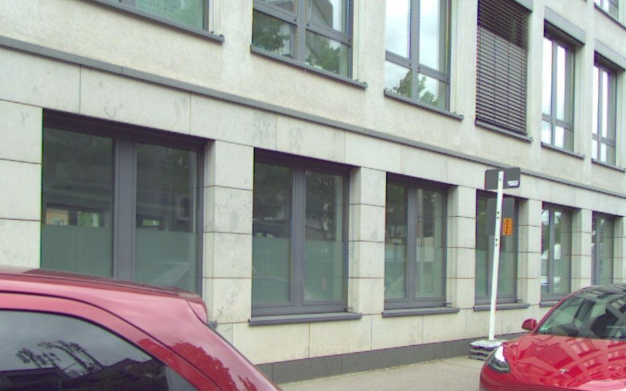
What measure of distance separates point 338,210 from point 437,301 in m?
2.81

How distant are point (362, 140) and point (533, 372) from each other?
4.23 meters

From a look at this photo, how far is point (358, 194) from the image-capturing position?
9357 mm

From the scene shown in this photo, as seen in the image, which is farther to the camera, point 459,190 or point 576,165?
point 576,165

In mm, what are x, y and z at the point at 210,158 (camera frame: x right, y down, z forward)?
(-1169, -400, 7374)

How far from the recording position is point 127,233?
6521mm

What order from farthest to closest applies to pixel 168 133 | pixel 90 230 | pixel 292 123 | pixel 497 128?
pixel 497 128 > pixel 292 123 > pixel 168 133 > pixel 90 230

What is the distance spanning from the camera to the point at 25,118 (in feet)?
18.3

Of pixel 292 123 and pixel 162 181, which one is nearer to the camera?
pixel 292 123

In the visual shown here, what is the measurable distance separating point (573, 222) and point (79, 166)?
1098 cm

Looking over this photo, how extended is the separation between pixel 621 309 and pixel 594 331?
1418 mm

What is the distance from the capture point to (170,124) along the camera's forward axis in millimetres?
6831

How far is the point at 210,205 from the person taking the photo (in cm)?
730

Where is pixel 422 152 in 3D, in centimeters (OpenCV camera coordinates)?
(163, -61, 1047)

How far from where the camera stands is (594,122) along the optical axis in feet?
52.2

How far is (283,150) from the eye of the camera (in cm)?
834

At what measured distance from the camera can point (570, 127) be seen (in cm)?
1596

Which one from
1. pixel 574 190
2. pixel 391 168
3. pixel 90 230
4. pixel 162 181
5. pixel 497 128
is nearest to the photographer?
pixel 90 230

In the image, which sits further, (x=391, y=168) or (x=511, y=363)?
(x=391, y=168)

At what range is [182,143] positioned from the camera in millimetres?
7151

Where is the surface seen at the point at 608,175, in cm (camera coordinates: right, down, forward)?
(677, -36, 1657)

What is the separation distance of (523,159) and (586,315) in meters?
5.47

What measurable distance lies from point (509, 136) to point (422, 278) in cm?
356
